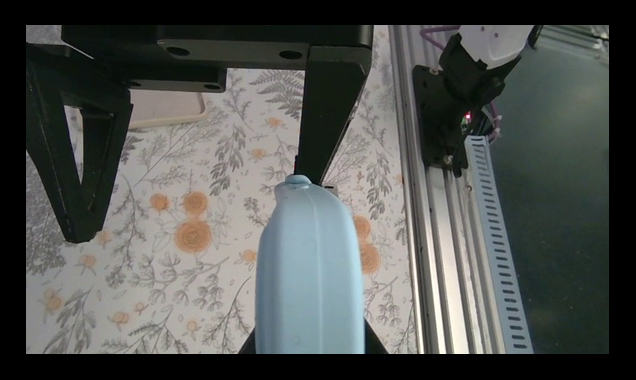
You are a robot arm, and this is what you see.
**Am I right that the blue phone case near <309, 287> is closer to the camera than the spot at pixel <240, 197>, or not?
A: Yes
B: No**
A

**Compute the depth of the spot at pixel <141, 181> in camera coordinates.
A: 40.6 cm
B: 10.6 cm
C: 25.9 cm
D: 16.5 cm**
A

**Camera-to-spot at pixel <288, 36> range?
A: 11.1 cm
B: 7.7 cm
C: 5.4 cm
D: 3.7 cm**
A

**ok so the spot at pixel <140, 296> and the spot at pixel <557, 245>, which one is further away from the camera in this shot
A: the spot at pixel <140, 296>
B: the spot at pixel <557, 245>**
B

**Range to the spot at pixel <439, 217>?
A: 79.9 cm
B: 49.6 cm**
B

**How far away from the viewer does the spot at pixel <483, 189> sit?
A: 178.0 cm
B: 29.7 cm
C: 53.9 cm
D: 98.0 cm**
C

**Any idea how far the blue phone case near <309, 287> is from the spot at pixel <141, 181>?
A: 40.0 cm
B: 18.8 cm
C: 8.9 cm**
A

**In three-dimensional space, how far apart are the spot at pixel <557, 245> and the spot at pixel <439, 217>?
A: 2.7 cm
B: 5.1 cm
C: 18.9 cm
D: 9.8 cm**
C

